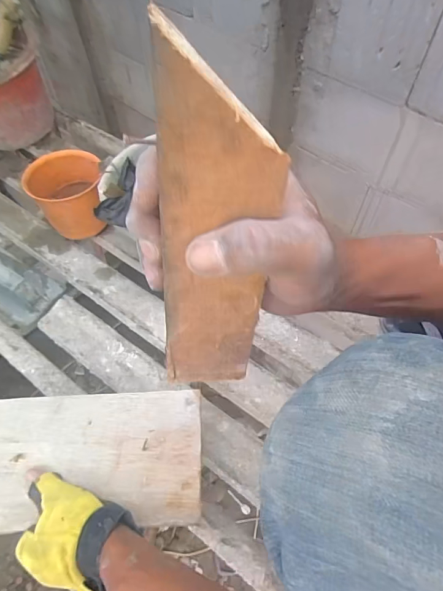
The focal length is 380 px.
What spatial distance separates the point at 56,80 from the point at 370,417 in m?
2.046

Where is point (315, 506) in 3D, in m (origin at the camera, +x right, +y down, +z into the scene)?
(0.036, 0.081, 0.146)

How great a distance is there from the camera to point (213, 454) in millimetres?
539

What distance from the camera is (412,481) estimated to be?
13.0 cm

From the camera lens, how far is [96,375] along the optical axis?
62.0 centimetres

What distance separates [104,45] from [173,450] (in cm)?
138.4

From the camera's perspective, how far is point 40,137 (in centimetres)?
93.5

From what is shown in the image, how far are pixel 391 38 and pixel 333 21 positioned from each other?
0.386ft

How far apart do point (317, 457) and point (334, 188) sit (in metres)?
0.956

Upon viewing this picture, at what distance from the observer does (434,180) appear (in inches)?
31.91

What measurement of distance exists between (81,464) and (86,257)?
1.384 ft

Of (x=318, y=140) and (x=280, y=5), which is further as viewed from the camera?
(x=318, y=140)

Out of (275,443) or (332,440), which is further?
(275,443)

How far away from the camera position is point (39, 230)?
79.1 centimetres

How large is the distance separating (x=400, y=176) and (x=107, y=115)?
125.1 cm

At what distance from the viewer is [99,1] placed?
115.8 centimetres

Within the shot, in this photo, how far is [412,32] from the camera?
68.7cm

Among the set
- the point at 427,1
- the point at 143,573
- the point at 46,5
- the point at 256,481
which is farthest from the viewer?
the point at 46,5

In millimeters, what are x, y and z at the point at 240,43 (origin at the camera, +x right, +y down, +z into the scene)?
(46, -598, 904)

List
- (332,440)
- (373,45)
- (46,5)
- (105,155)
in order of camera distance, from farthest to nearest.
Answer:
(46,5) > (105,155) > (373,45) > (332,440)

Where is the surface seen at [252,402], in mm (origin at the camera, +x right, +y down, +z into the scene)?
(47, 163, 577)

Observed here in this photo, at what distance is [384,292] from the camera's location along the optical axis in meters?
0.240

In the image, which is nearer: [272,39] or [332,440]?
[332,440]
